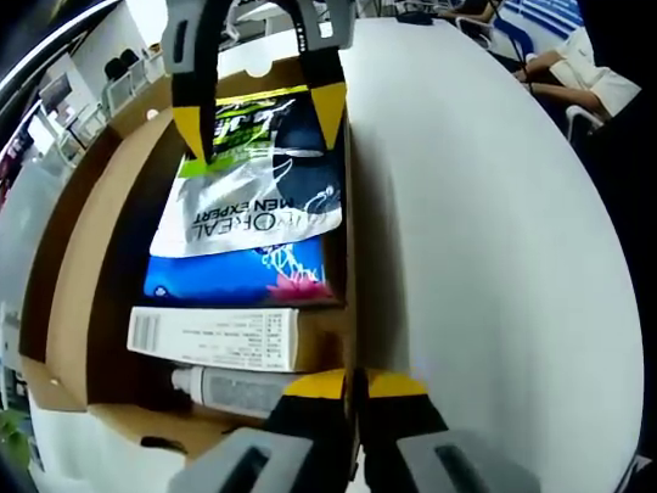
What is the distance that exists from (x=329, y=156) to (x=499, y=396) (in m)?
0.20

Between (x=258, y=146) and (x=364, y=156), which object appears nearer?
(x=258, y=146)

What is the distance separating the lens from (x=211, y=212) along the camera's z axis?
0.15 m

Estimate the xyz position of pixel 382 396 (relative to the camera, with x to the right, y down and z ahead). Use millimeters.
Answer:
(18, 53, 78)

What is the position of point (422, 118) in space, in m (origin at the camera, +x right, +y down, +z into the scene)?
(0.104, -0.147, 0.253)

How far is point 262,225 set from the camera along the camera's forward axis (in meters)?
0.14

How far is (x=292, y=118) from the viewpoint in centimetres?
18.1

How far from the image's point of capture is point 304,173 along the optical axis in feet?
0.50

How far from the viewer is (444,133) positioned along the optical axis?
0.778 feet

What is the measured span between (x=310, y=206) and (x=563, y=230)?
8.87 inches

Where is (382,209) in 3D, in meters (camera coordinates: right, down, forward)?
(0.043, -0.030, 0.202)

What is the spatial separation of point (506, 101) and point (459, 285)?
0.30 metres

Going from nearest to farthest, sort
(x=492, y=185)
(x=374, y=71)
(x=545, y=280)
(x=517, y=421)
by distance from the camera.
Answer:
1. (x=517, y=421)
2. (x=545, y=280)
3. (x=492, y=185)
4. (x=374, y=71)

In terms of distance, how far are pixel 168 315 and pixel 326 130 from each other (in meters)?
0.14

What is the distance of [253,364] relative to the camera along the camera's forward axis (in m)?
0.10

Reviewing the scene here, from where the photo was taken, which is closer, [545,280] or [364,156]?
[545,280]

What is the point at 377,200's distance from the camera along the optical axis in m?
0.21

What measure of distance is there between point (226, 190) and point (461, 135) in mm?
237

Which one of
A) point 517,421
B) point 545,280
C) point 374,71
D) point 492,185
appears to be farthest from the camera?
point 374,71

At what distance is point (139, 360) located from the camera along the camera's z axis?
0.435 ft

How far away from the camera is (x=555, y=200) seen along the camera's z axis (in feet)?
0.58

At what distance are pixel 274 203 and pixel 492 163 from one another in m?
0.21

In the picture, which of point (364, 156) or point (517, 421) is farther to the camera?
point (364, 156)
